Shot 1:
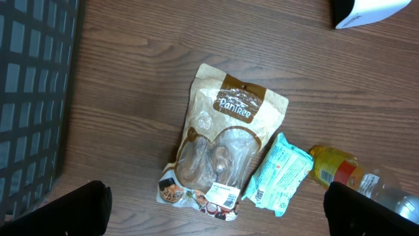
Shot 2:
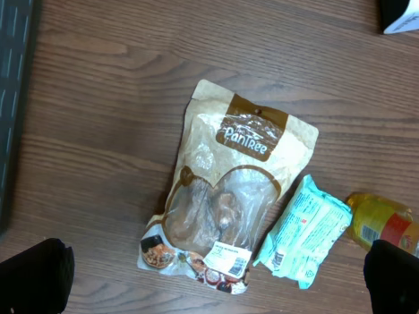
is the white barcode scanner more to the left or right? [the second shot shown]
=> right
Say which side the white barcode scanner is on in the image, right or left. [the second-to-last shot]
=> right
